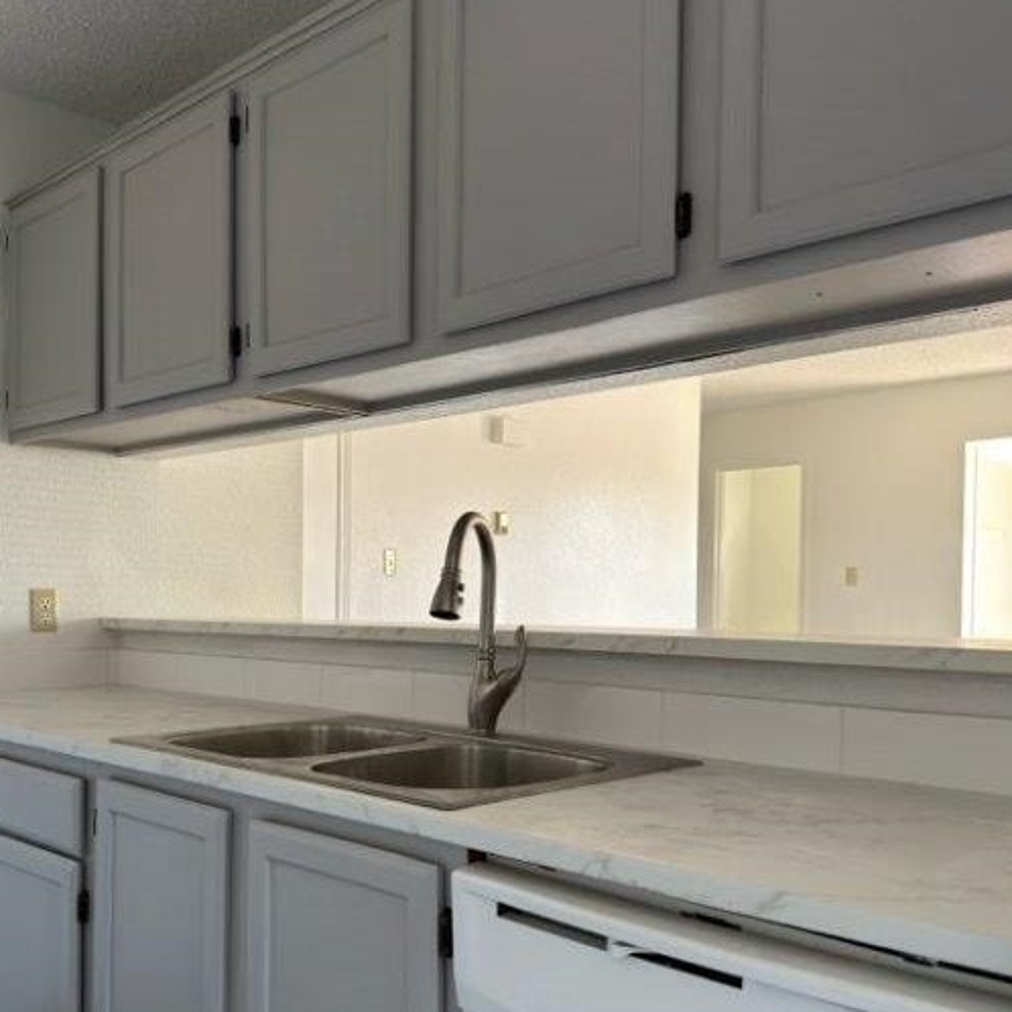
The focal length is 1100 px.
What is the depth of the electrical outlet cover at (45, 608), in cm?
283.2
